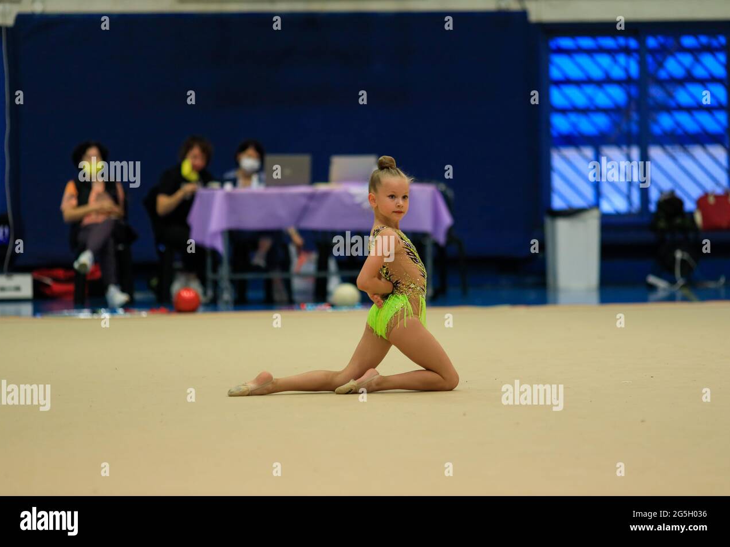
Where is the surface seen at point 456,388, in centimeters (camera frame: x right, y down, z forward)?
(29, 36, 317)

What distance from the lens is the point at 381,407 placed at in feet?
9.30

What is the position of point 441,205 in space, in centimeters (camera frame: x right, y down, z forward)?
(58, -52, 762)

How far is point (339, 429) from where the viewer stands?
8.17 feet

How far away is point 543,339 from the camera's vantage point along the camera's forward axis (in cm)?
469

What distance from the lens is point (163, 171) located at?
1002 cm

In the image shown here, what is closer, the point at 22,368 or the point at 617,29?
the point at 22,368

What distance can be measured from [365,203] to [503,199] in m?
3.18

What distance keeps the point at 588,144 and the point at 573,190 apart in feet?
1.63

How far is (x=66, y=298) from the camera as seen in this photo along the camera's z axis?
29.7 feet

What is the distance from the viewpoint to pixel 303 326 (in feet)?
17.9

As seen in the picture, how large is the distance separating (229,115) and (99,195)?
2.87m

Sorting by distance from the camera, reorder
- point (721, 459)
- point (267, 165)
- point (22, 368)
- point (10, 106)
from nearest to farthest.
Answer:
point (721, 459), point (22, 368), point (267, 165), point (10, 106)

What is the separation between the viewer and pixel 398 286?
10.1ft

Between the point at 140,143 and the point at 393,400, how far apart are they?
7.63 m

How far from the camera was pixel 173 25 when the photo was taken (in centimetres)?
1005

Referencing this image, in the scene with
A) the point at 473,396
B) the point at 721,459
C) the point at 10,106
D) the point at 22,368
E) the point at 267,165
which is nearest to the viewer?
the point at 721,459

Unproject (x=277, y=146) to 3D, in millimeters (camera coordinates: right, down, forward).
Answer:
(-889, -1293, 10194)

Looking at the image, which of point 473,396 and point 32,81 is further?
point 32,81

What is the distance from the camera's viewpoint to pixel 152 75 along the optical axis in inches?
396

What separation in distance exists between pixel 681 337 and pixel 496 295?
3918mm

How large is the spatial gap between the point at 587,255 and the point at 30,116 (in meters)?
5.63
